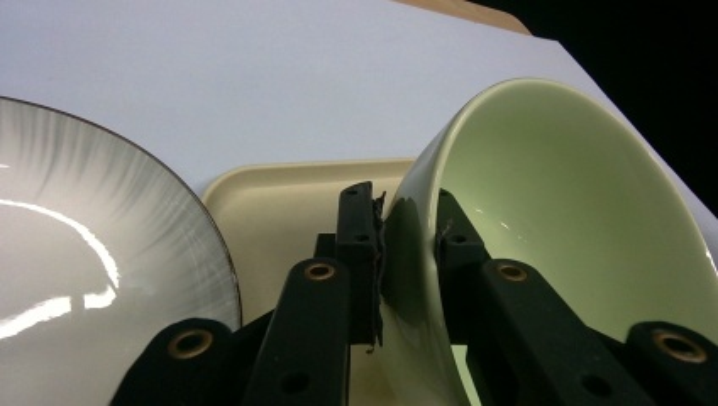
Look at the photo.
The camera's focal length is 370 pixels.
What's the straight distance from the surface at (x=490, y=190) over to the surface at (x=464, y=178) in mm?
17 mm

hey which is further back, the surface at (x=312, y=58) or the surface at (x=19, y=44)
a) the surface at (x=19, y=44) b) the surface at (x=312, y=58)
b

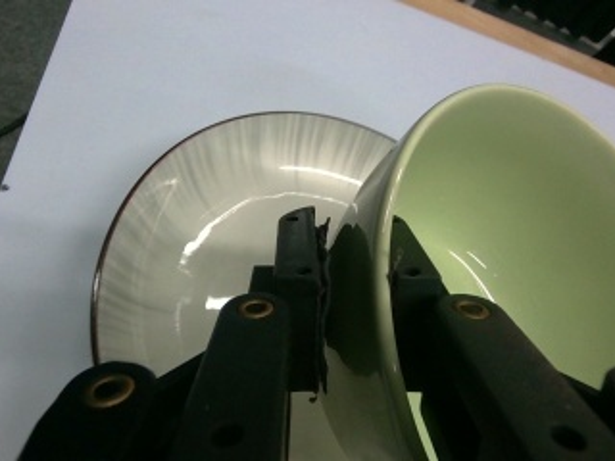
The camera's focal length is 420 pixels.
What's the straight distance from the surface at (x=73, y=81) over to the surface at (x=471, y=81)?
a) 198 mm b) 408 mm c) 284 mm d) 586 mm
c

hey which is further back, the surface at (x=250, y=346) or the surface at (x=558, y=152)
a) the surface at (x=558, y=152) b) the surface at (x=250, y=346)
a

